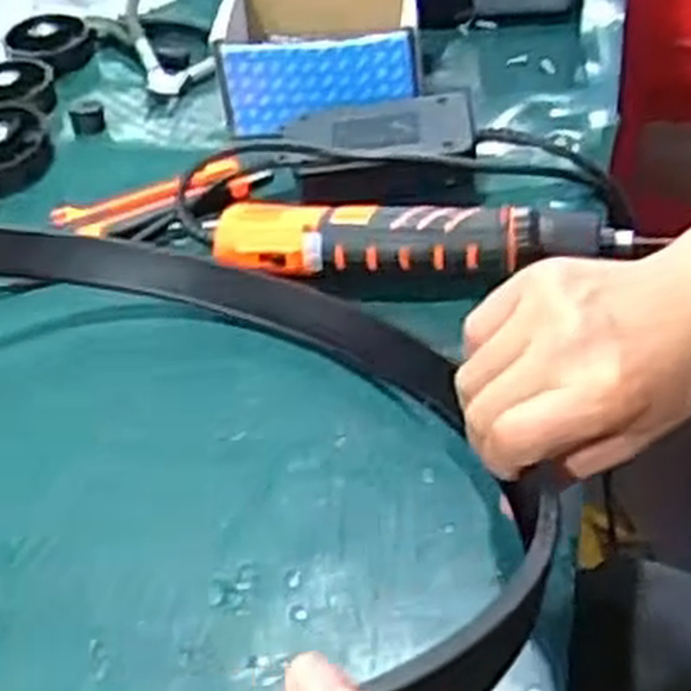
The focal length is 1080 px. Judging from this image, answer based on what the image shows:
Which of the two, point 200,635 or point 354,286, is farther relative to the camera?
point 354,286

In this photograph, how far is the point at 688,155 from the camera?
1721 millimetres

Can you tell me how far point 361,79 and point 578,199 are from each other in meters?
0.161

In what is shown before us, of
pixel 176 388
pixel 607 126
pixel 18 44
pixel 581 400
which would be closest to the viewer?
pixel 581 400

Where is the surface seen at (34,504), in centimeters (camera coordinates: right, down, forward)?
(-16.5, 8.4, 57.5)

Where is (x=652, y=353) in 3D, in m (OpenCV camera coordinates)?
(0.122, 0.003, 0.426)

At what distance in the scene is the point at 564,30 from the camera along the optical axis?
30.69 inches

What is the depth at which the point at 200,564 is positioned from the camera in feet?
1.745

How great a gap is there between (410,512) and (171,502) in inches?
5.00

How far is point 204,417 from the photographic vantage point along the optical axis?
0.599 meters

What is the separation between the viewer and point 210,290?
636 millimetres

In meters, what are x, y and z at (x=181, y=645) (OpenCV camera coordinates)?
(-0.076, 0.140, 0.502)

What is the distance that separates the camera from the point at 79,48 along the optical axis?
2.769ft

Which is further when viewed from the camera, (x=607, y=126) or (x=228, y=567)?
(x=607, y=126)

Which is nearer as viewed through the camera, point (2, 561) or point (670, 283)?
point (670, 283)

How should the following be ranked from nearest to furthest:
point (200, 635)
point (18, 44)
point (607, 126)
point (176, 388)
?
point (200, 635)
point (176, 388)
point (607, 126)
point (18, 44)

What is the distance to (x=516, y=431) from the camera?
425mm

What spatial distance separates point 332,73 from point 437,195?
0.109 meters

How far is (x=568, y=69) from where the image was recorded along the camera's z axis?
75.2 centimetres

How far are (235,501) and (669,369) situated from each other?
0.766 ft

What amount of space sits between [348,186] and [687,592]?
1.063 ft

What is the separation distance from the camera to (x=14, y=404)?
0.623 meters

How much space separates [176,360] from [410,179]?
0.180 m
